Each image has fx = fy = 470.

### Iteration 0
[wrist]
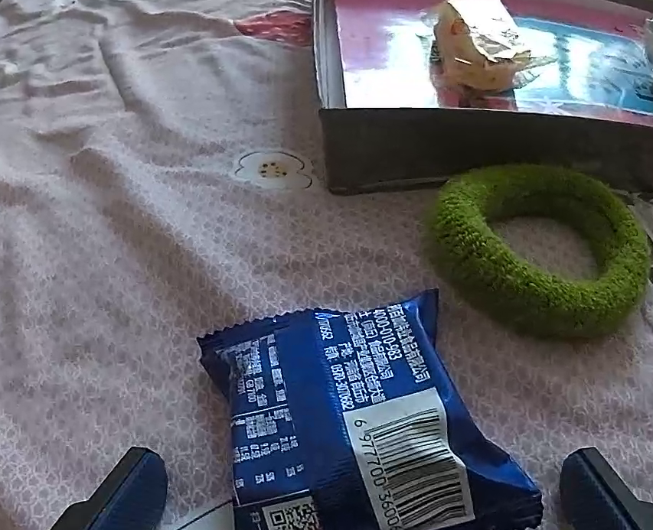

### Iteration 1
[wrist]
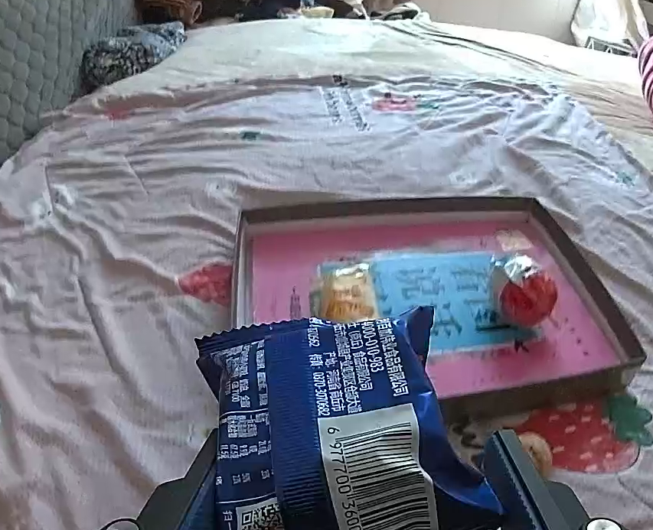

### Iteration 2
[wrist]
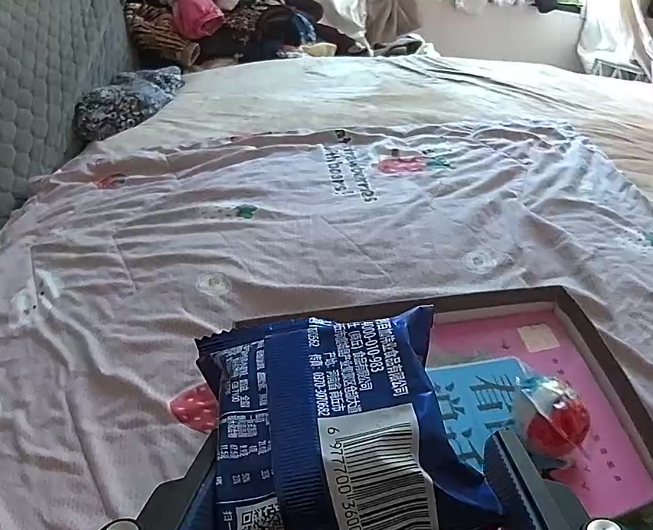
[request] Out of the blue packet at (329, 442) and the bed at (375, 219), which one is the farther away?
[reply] the bed
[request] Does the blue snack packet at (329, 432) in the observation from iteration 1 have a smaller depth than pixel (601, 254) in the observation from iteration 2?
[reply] yep
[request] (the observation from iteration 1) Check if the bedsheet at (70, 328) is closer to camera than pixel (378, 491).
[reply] nope
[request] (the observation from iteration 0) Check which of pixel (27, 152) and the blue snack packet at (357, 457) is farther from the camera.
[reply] pixel (27, 152)
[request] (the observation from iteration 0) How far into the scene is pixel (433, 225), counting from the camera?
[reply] around 14.2 cm
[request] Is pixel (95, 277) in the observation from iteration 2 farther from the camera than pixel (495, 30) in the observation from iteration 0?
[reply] yep
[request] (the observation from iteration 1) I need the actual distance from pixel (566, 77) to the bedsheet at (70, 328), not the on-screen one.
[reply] around 115.2 cm
